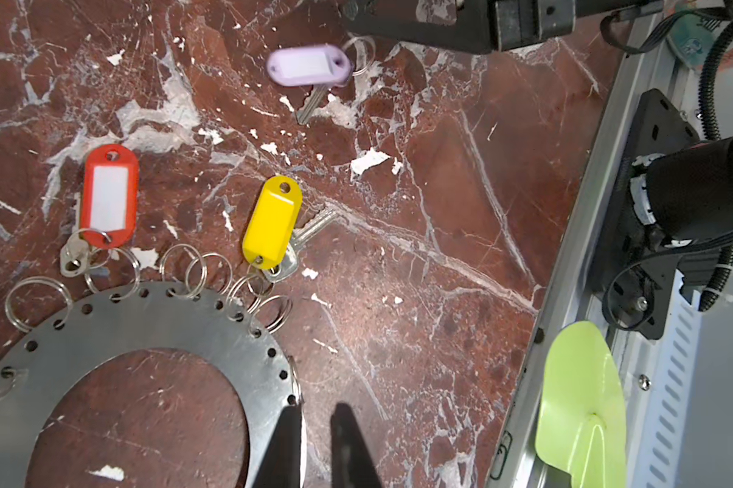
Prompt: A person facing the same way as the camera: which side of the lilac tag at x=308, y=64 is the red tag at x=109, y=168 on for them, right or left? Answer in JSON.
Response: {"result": "left"}

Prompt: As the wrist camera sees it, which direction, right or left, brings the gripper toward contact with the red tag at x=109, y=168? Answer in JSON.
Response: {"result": "left"}

